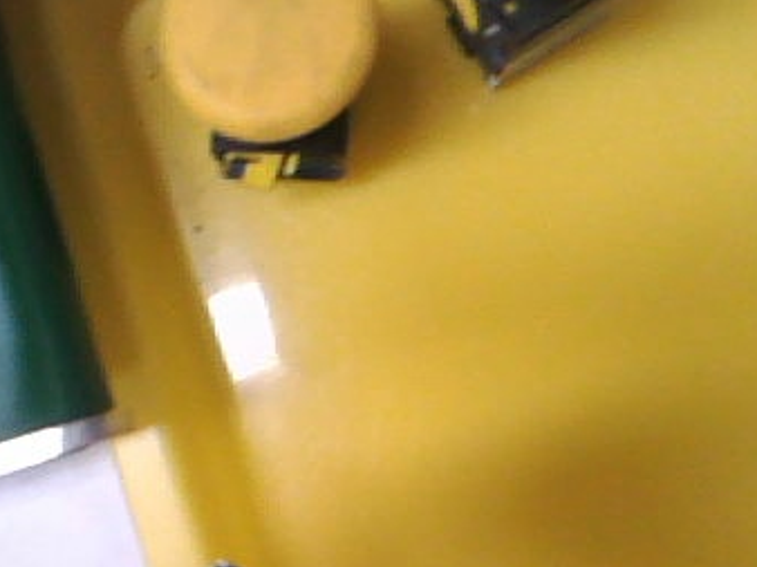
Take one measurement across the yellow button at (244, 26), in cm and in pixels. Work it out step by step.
Real span ≈ 3.7 cm
Endpoints: (162, 26), (377, 26)
Span in pixels = 377 − 162 = 215 px
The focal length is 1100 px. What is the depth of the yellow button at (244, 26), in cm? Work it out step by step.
Depth = focal length × real span / span in pixels = 1100 × 3.7 / 215 = 18.9 cm
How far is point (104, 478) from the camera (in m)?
0.274
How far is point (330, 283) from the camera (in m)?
0.267
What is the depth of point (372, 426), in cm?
26.8
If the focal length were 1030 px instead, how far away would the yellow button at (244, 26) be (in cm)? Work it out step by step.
Depth = focal length × real span / span in pixels = 1030 × 3.7 / 215 = 17.7 cm
